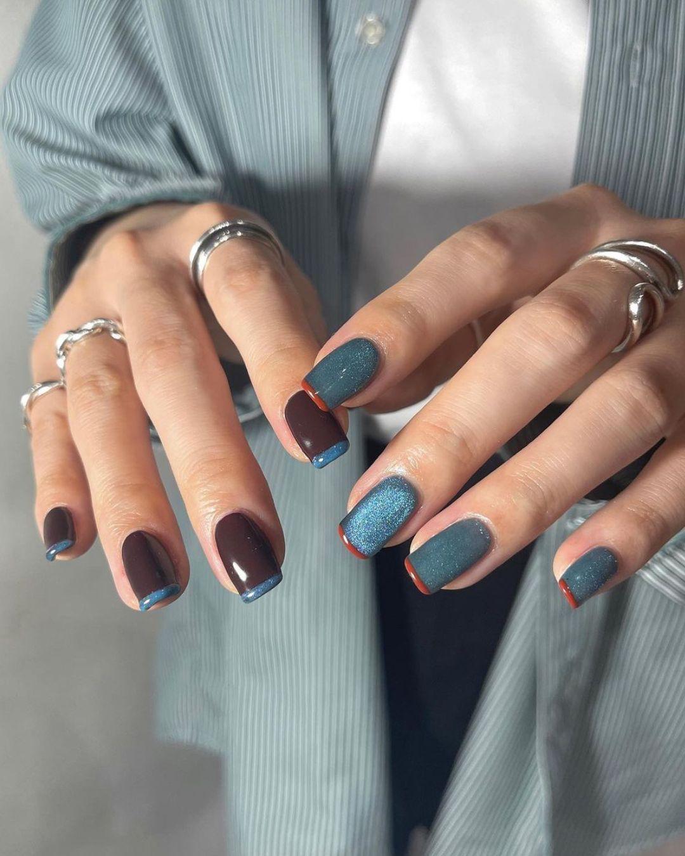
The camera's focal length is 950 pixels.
est. length of the silver ring at (222,238): 2.0 cm
the silver ring at (222,238) camera range: 22.4 cm
